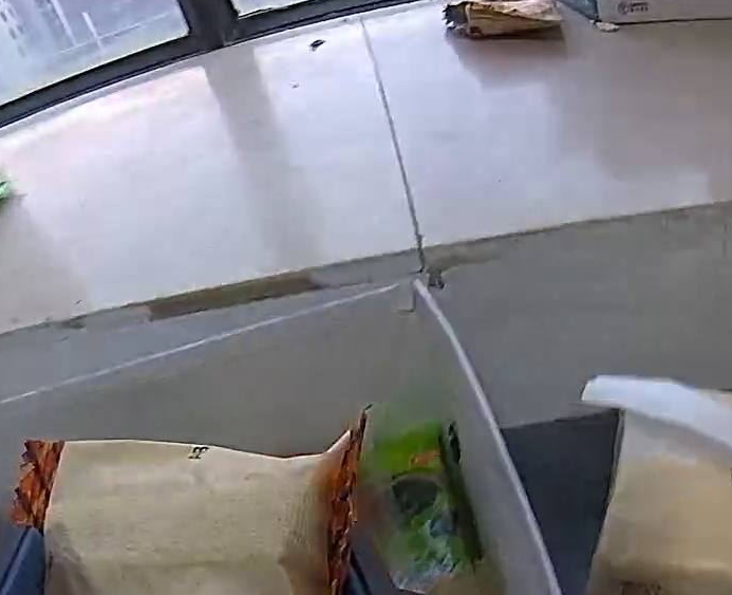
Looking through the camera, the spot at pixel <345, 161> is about 39.6 centimeters away.
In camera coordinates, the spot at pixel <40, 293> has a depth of 34.9 centimeters.
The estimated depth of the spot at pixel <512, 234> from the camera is 30.1 centimeters.
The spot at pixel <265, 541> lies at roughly 10.8 centimeters from the camera.
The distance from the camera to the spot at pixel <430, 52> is 54.5 centimeters.
